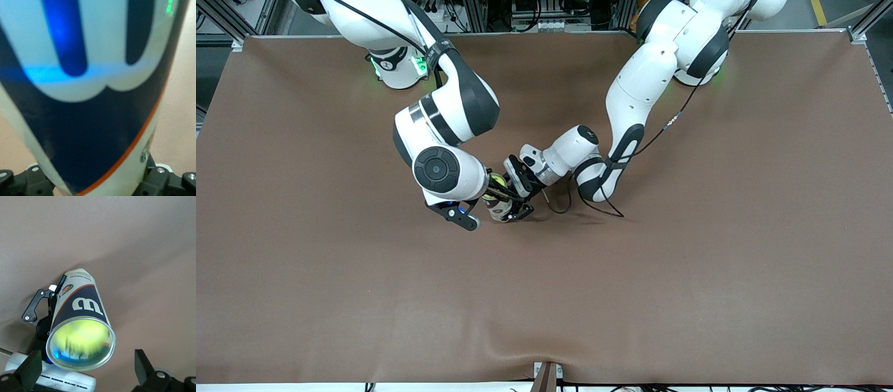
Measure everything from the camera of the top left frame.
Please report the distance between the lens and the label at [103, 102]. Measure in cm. 5.4 centimeters
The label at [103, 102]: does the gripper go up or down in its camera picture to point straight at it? up
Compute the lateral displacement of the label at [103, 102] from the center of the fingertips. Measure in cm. right by 0.7 centimeters
